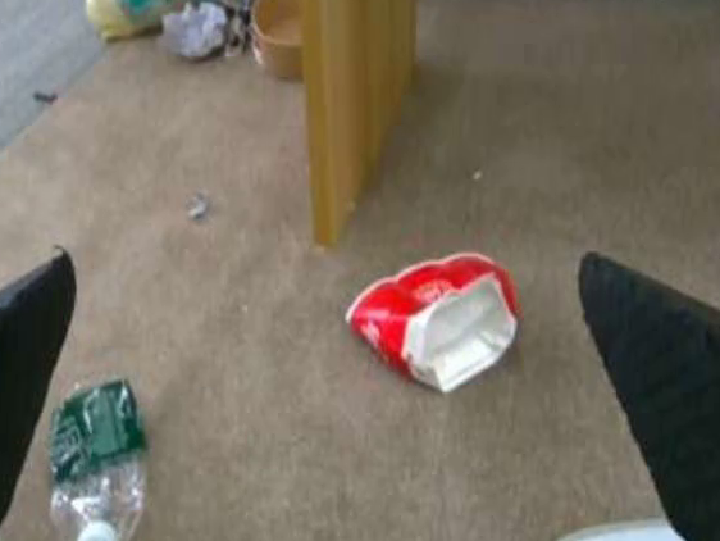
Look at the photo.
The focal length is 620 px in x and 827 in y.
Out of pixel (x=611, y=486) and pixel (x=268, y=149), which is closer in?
Pixel (x=611, y=486).
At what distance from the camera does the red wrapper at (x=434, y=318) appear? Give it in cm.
54.7 cm.
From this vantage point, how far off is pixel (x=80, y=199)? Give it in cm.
80.1 cm.
